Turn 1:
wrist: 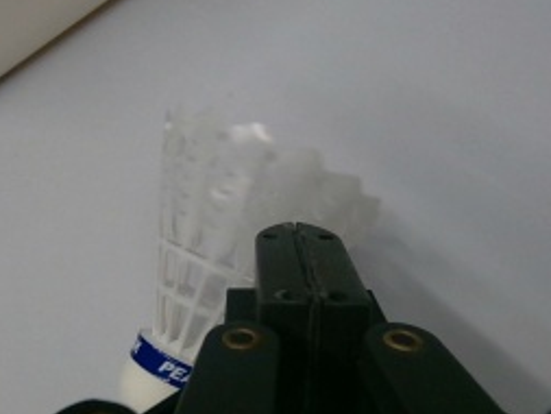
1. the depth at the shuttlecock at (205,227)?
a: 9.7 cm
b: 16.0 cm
b
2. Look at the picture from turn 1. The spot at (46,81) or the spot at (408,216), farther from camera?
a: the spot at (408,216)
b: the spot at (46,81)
b
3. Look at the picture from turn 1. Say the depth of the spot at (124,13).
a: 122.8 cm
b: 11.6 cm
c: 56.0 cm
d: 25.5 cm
d
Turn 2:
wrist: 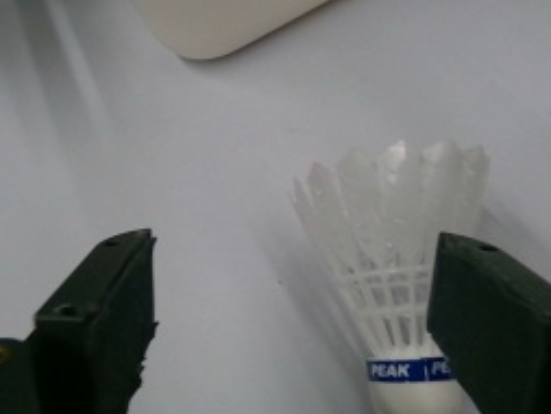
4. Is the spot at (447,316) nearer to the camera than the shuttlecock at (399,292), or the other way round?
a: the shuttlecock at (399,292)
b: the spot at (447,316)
b
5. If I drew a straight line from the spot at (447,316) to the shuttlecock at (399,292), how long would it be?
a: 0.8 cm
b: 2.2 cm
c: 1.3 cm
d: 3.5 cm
d
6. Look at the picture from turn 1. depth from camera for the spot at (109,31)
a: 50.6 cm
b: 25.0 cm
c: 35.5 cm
b
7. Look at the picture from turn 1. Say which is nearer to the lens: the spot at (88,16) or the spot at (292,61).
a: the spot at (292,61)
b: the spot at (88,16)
a
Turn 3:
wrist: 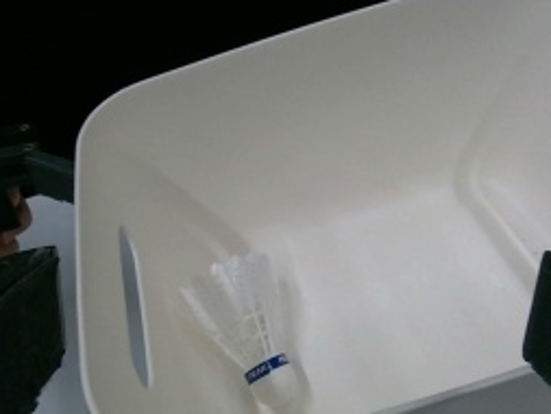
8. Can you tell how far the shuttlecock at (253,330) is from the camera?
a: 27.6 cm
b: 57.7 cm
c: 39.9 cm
a
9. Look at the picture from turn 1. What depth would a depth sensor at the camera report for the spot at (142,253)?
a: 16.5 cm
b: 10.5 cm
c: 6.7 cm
a
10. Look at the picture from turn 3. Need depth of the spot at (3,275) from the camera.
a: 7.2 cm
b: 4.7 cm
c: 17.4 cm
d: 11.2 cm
a
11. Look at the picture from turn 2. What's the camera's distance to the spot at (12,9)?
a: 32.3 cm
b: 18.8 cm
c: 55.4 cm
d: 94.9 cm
a
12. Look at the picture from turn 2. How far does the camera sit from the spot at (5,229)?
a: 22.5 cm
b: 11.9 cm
a
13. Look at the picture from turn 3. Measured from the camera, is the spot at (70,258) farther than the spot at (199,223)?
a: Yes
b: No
a
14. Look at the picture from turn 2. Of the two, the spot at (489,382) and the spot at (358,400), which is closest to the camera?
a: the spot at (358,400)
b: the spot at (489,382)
b
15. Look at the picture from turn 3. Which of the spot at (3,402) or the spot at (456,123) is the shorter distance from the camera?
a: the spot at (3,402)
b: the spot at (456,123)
a
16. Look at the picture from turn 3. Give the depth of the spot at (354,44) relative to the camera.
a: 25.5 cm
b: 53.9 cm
a
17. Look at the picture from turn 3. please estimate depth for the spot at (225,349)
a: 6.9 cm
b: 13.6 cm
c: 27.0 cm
c
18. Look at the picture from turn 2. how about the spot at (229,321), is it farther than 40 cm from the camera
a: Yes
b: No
b
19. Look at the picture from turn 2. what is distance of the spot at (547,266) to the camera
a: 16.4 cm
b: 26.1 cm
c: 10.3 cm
a
